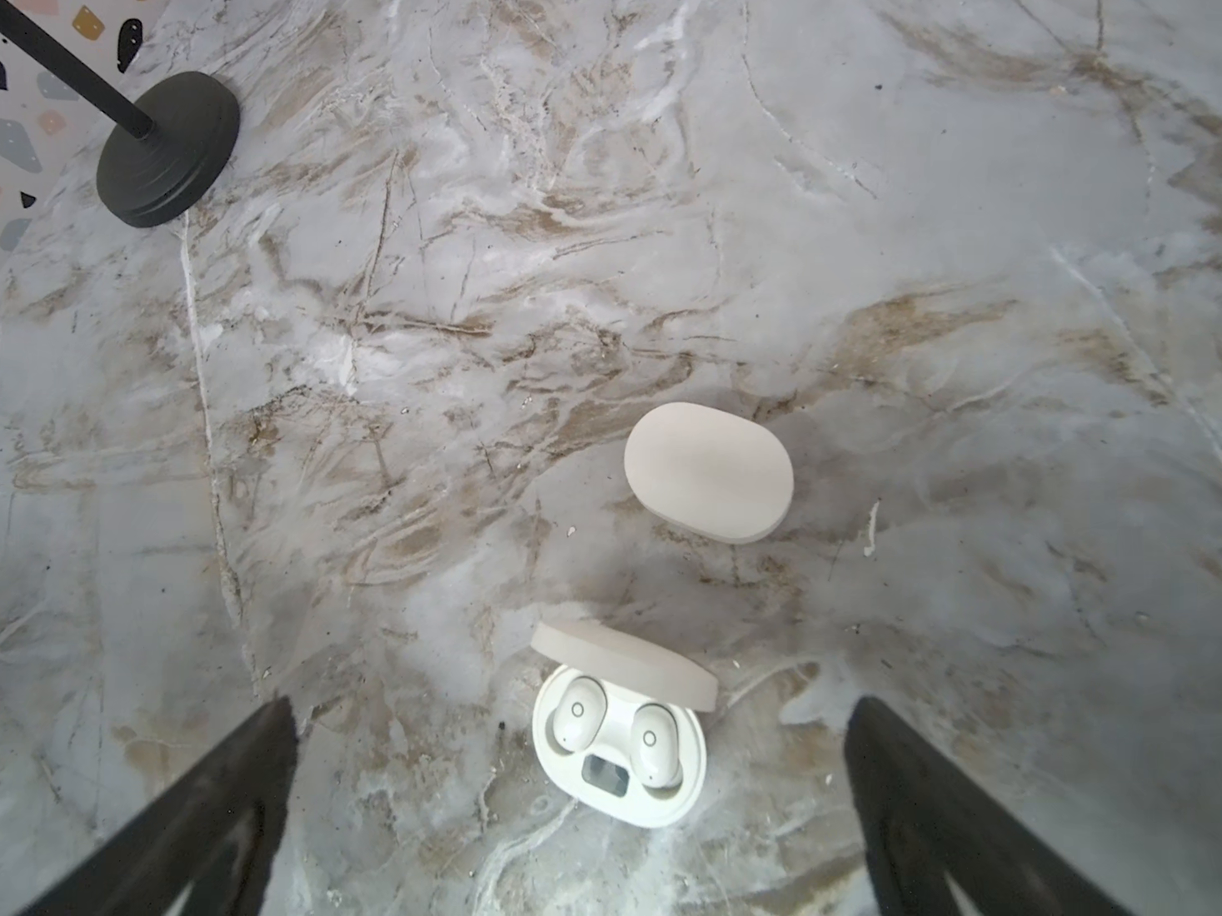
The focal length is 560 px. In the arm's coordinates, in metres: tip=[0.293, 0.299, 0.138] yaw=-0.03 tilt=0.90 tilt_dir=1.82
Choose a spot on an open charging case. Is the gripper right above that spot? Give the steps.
Open charging case: pixel (690, 774)
Going straight down, the gripper lands at: (648, 700)
Error right in the image ≈ 0.006 m
Error up in the image ≈ -0.022 m
Image right, in the arm's axes = (cos(yaw), sin(yaw)) = (cos(-0.03), sin(-0.03)) = (1.000, -0.030)
Image up, in the arm's axes = (-sin(yaw), cos(yaw)) = (0.030, 1.000)
Move = error right · image right + error up · image up = 0.006 · (1.000, -0.030) + (-0.022) · (0.030, 1.000) = (0.005, -0.022) m
Target = tip + move = (0.293, 0.299) + (0.005, -0.022) = (0.298, 0.277) m
Distance to move = √(0.005² + (-0.022)²) = 0.023 m
Lined up (within 0.02 m)? 0.023 ≥ 0.02, so no
